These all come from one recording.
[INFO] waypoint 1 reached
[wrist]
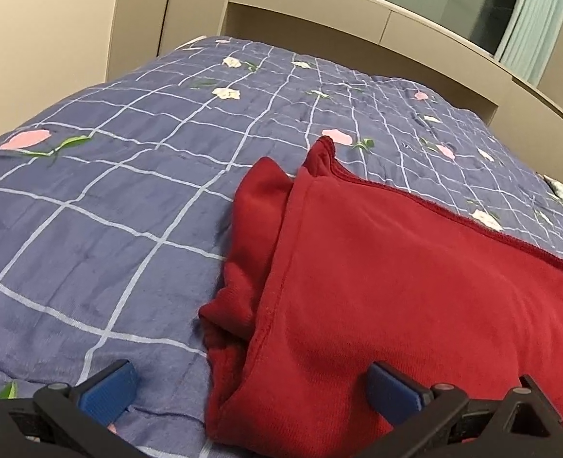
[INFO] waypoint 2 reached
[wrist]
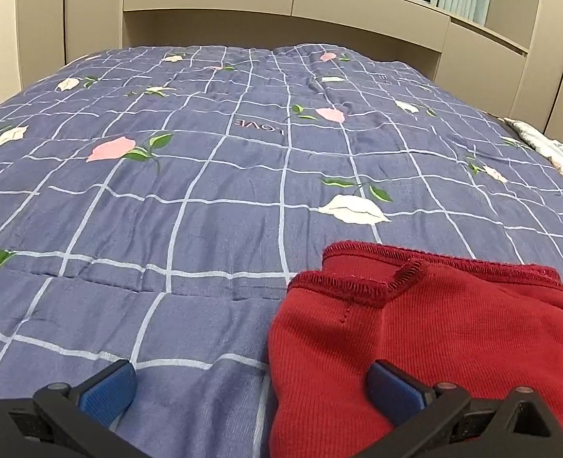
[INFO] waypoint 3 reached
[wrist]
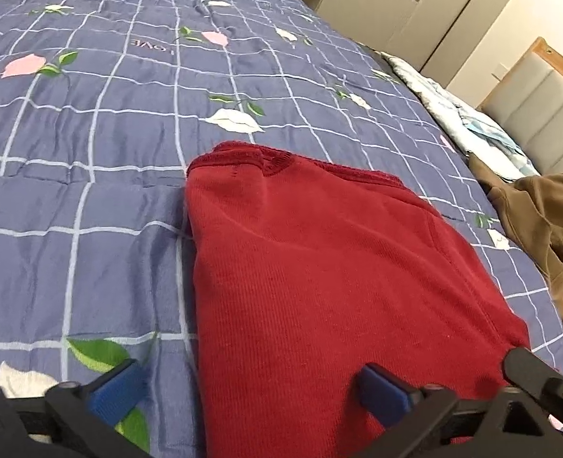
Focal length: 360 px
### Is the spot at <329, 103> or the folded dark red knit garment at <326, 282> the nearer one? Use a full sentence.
In the depth comparison of the spot at <329, 103> and the folded dark red knit garment at <326, 282>, the closer one is the folded dark red knit garment at <326, 282>.

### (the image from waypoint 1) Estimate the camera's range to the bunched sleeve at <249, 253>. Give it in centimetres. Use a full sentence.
Looking through the camera, the bunched sleeve at <249, 253> is about 19.1 centimeters away.

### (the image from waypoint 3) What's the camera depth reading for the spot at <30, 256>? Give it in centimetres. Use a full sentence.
Looking through the camera, the spot at <30, 256> is about 15.0 centimeters away.

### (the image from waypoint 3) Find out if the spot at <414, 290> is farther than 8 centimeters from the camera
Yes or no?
Yes.

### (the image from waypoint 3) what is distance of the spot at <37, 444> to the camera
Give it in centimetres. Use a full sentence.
The spot at <37, 444> has a depth from the camera of 5.0 centimeters.

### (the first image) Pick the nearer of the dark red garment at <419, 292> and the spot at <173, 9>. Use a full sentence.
Between the dark red garment at <419, 292> and the spot at <173, 9>, the one that comes first in depth is the dark red garment at <419, 292>.

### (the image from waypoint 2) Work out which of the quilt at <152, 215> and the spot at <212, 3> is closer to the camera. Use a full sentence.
Looking at the quilt at <152, 215> and the spot at <212, 3>, what sits nearer the lens is the quilt at <152, 215>.

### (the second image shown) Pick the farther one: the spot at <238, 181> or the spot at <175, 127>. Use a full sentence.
Of the spot at <238, 181> and the spot at <175, 127>, the more distant from the viewpoint is the spot at <175, 127>.

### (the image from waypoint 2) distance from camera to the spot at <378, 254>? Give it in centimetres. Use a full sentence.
The distance from the camera to the spot at <378, 254> is 17.9 centimeters.

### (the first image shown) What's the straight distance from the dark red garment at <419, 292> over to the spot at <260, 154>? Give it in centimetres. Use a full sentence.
The vector from the dark red garment at <419, 292> to the spot at <260, 154> has a length of 19.9 centimeters.

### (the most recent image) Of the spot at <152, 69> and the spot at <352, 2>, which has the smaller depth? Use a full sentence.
Comparing the spot at <152, 69> and the spot at <352, 2>, the smaller distance from the camera belongs to the spot at <152, 69>.

